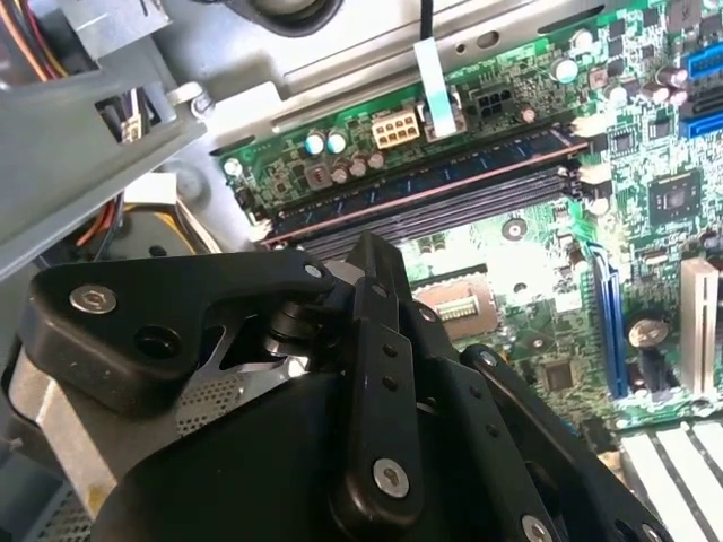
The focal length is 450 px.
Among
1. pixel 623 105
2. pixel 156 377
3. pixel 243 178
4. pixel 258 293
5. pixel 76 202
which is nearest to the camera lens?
pixel 156 377

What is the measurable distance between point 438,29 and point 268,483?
0.614 ft

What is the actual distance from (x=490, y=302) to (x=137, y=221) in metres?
0.196

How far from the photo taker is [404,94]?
18.8cm

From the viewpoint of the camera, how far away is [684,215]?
20.7 cm

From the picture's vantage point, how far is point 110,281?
75 millimetres

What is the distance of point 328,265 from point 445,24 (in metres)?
0.124

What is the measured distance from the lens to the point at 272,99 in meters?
0.198

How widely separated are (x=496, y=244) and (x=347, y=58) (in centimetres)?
11.2

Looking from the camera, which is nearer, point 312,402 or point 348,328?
point 312,402

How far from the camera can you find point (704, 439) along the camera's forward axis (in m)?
0.265

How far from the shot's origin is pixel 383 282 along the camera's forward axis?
128mm

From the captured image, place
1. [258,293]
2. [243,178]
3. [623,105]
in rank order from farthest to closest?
[243,178] > [623,105] > [258,293]

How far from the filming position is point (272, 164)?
0.209 meters

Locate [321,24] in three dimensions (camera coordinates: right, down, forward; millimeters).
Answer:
(-16, -102, 184)

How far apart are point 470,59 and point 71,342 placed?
0.181 meters

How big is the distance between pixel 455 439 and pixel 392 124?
14.0cm

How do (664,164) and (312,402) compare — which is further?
(664,164)

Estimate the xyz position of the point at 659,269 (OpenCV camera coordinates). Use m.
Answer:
(0.150, -0.001, 0.223)

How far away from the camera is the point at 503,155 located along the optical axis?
6.99 inches

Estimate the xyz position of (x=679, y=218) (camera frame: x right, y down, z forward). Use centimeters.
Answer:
(15.0, -2.4, 20.8)

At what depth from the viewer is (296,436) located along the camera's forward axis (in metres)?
0.071

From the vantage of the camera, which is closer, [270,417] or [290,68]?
[270,417]
